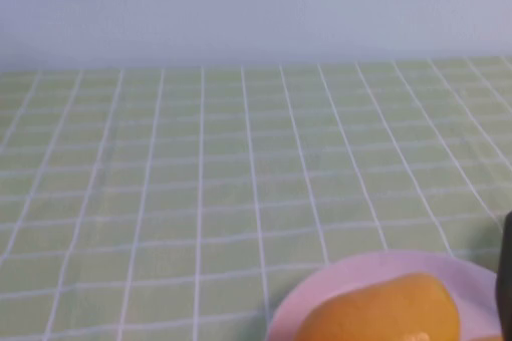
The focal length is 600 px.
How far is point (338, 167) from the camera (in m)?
0.561
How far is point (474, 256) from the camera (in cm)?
45.8
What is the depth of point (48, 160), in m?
0.570
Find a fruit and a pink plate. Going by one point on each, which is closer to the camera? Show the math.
Fruit: at (403, 318), depth ≈ 33.2 cm
Pink plate: at (469, 283), depth ≈ 42.0 cm
Compare the depths: 33.2 < 42.0
Answer: fruit
